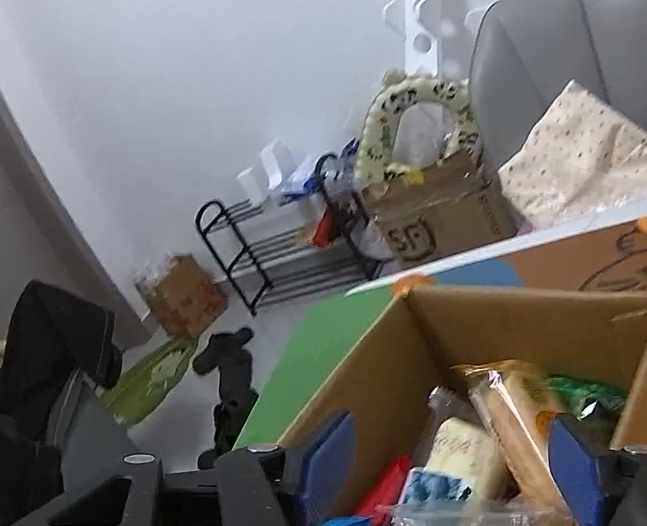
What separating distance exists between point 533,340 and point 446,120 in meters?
1.47

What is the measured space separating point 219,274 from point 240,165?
1.912ft

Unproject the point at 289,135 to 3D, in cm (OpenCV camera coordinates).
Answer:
(-14.3, -49.3, 218.8)

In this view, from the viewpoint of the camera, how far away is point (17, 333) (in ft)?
4.70

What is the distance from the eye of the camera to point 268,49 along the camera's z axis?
6.644 ft

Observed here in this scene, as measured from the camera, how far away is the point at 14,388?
1388 mm

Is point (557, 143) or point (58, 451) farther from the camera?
point (557, 143)

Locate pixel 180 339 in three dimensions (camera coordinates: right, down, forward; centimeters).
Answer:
(-69.4, 35.6, 267.7)

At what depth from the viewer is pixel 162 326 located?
274.2 cm

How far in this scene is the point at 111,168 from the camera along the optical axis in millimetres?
2596

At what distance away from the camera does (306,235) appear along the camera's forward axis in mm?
2262

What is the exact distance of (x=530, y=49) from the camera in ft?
3.08

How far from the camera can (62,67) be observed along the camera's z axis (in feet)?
7.79

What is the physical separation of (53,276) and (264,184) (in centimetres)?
131.6

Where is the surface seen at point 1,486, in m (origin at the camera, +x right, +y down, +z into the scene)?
(-0.422, 0.266, 0.598)

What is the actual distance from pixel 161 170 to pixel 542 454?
2480 millimetres

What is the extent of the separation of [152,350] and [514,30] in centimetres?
238.1

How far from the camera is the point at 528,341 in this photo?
284mm

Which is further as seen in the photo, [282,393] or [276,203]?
[276,203]

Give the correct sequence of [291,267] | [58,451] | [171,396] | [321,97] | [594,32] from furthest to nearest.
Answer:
[291,267] > [171,396] > [321,97] > [594,32] > [58,451]

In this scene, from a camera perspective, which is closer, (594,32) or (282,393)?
(282,393)

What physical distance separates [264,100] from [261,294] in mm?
877

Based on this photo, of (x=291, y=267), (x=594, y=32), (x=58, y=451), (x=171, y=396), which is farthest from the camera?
(x=291, y=267)
